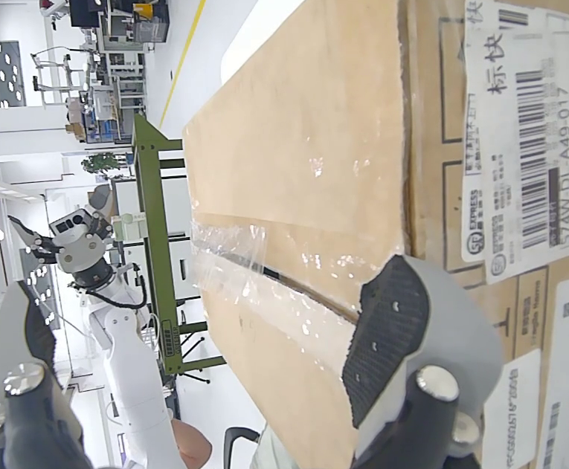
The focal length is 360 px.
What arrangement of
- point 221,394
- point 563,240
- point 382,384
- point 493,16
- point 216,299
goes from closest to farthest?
point 382,384
point 493,16
point 563,240
point 216,299
point 221,394

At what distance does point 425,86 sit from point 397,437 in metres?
0.087

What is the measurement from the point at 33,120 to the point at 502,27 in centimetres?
645.6

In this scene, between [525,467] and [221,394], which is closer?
[525,467]

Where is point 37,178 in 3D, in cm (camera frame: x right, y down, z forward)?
(-456.8, -108.1, 591.8)

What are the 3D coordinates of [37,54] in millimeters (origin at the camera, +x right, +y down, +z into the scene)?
(-3909, -2902, 5131)

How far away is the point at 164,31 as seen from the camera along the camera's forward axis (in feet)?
11.973

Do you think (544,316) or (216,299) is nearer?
(544,316)

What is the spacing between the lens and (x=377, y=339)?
3.75 inches

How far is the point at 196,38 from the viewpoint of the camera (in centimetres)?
286.5

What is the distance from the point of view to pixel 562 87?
0.121m

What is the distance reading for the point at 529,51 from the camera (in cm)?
11.4

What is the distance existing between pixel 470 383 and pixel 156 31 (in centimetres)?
439.8

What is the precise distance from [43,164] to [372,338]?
24.208 feet

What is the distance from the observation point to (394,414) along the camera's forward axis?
0.076m

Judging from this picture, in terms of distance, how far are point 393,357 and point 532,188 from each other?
0.076m

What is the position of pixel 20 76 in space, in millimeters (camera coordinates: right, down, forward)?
(-4402, -2685, 5338)

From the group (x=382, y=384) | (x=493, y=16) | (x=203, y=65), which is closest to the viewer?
(x=382, y=384)

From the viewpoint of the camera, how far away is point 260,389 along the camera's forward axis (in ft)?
0.843

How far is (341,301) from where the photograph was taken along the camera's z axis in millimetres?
147

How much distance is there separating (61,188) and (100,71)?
245.9cm

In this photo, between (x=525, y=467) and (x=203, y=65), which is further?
(x=203, y=65)

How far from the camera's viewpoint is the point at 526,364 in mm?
131
